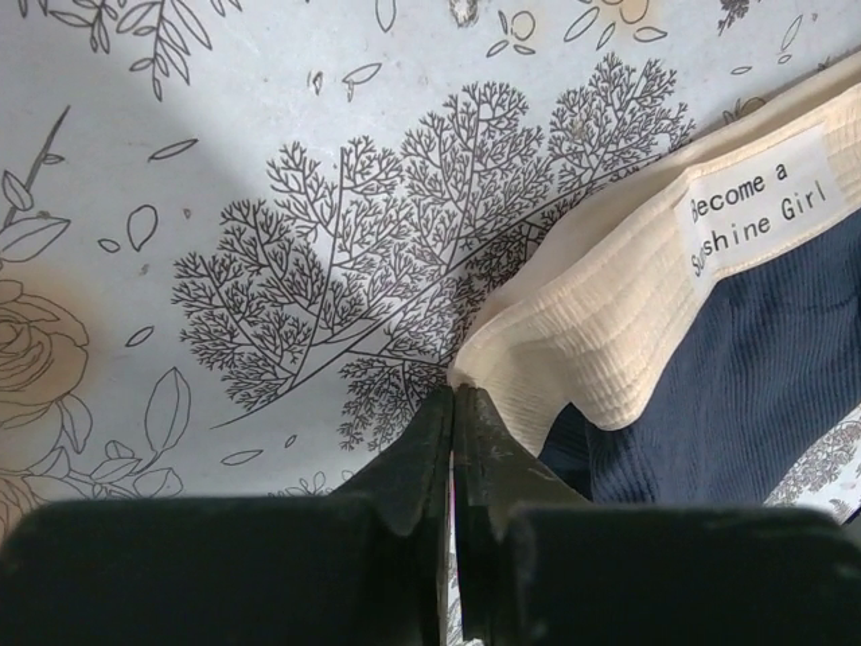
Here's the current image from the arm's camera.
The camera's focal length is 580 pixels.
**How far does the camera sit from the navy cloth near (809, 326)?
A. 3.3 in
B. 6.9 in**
B

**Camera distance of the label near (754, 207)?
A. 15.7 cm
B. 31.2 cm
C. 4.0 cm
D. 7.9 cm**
A

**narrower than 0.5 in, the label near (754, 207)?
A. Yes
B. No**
B

